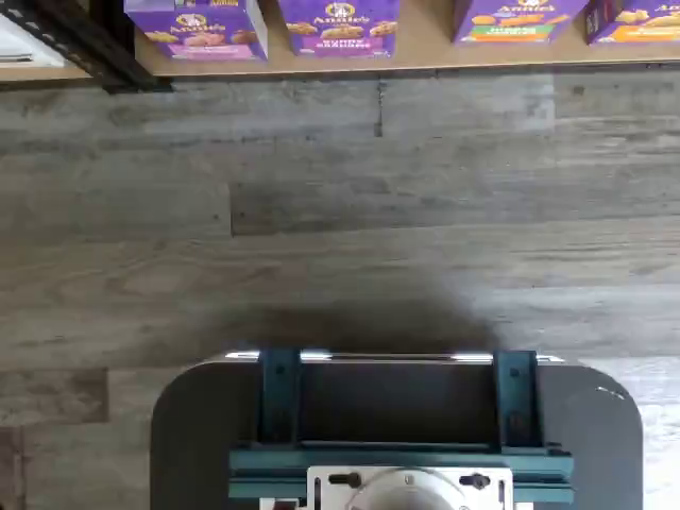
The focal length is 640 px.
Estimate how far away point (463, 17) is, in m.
0.82
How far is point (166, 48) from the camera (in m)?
0.85
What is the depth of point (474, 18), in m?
0.81
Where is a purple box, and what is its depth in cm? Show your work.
Position in the image: (189, 29)
Endpoints: (142, 30), (266, 30)
Size in the image = 266 - 142 = 124 px
Actual size ≈ 15.8 cm
Depth = focal length × actual size / size in the image = 640 × 15.8 / 124 = 81.5 cm
